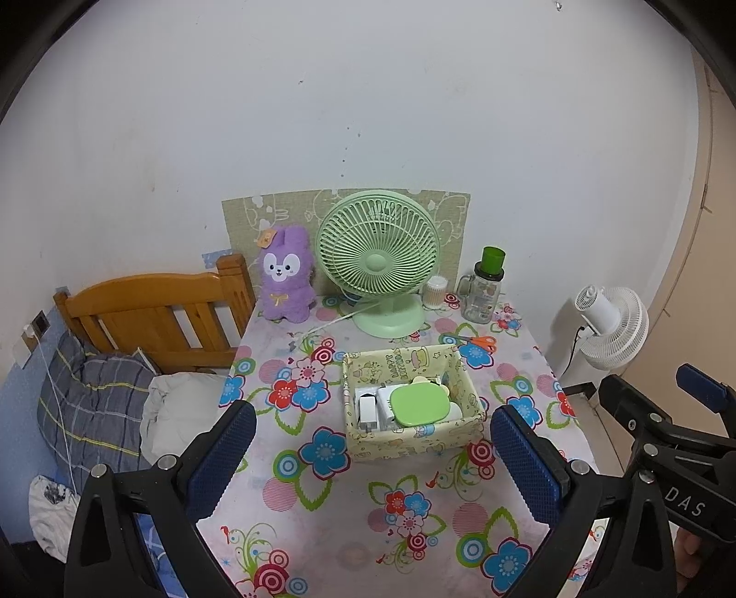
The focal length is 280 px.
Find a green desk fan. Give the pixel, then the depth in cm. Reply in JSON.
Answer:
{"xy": [377, 262], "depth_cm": 46.2}

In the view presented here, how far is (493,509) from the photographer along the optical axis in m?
0.335

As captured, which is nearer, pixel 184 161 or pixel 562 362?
pixel 184 161

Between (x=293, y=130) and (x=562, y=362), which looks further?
(x=562, y=362)

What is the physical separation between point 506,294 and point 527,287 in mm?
78

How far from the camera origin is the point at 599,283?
0.791m

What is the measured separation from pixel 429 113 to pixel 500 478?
0.710 metres

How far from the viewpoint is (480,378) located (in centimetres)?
53.8

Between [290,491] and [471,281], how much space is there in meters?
0.568

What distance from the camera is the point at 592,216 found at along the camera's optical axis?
628 millimetres

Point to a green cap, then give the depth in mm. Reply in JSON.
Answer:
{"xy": [493, 260], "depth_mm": 566}

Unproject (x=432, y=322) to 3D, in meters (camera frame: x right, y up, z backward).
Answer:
(0.147, -0.001, -0.673)

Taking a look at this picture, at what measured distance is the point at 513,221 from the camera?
0.648 m

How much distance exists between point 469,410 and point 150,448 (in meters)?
0.827

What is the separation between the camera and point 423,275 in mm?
509

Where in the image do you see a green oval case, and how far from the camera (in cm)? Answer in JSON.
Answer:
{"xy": [417, 405], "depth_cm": 41.2}

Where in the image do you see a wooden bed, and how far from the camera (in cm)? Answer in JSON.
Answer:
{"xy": [152, 313], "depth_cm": 70.3}

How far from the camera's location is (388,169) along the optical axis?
0.559 metres

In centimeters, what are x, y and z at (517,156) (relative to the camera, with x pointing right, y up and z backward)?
(35.3, 40.2, -53.4)

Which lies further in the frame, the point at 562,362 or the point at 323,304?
the point at 562,362

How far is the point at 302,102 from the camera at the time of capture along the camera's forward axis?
17.40 inches

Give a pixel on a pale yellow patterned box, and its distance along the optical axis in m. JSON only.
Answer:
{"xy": [465, 391], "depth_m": 0.420}

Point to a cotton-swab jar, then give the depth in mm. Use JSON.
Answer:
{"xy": [435, 292], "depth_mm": 681}
